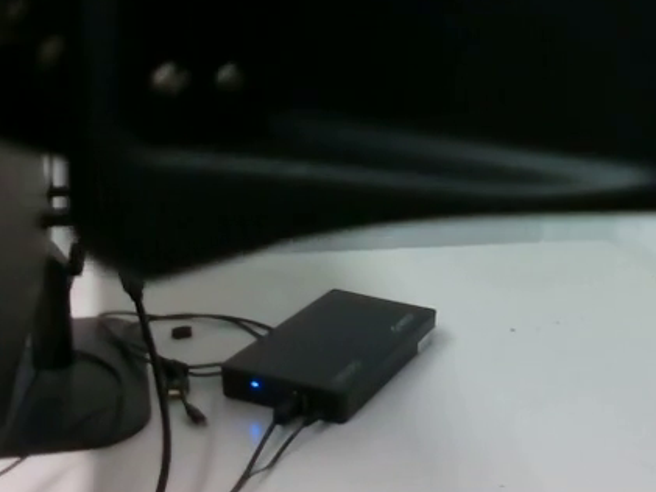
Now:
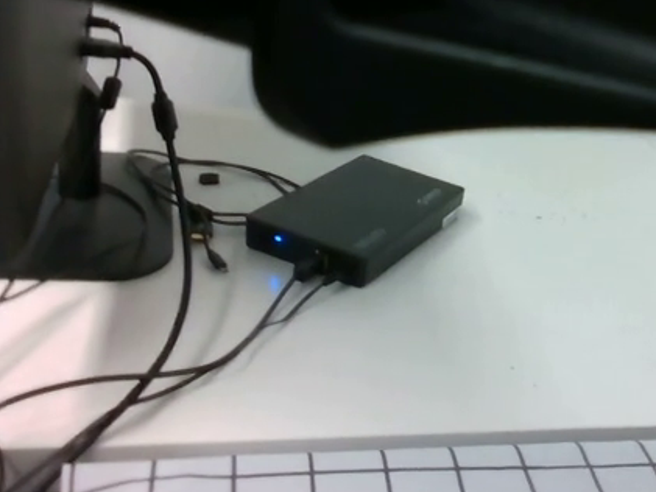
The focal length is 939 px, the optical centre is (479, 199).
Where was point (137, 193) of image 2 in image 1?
[111, 356]
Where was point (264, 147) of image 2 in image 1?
[236, 293]
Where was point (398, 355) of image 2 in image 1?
[385, 488]
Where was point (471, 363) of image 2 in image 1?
[459, 486]
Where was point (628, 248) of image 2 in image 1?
[603, 349]
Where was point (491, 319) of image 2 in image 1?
[475, 439]
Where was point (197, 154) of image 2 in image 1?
[167, 310]
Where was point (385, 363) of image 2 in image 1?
out of view
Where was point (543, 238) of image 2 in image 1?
[518, 350]
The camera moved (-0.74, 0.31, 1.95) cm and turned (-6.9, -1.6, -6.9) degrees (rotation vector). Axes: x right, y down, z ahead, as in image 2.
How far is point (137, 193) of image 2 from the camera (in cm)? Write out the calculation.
In image 1: (111, 356)
Lens distortion: small
Corrected for the turn = (111, 356) rotated by (6.9, 1.6, 6.9) degrees = (135, 198)
Shift in y = 198 - 193 = 5 px, too small to triangulate
Depth ≈ 70.6 cm
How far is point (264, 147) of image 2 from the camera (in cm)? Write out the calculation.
In image 1: (236, 293)
Lens distortion: small
Corrected for the turn = (236, 293) rotated by (6.9, 1.6, 6.9) degrees = (262, 152)
Shift in y = 152 - 147 = 5 px, too small to triangulate
Depth ≈ 84.8 cm
